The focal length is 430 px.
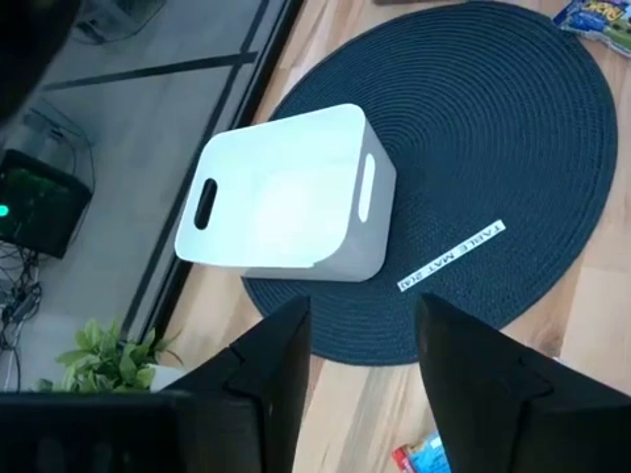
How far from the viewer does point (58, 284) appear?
244.5 cm

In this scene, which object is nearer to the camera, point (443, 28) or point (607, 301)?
point (607, 301)

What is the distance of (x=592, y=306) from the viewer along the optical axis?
27.9cm

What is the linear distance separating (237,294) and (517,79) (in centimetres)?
34.5

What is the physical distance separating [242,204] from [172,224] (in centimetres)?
165.3

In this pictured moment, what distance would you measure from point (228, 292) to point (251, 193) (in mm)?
113

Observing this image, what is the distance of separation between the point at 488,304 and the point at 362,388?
0.122m

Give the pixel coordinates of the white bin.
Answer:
(291,197)

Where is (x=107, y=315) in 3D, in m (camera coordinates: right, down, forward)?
(-1.006, 0.385, 2.069)

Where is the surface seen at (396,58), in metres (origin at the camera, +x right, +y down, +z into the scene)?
(0.088, -0.193, 0.460)

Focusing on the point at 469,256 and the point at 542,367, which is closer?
the point at 542,367

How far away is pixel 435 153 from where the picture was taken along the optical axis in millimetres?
390

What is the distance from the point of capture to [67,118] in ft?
10.376

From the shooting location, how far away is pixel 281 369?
7.1cm

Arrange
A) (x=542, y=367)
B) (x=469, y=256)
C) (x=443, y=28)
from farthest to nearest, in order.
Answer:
(x=443, y=28)
(x=469, y=256)
(x=542, y=367)

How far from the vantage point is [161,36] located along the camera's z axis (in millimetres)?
2856

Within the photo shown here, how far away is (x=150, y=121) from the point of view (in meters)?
2.510

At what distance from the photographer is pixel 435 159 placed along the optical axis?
0.387 m
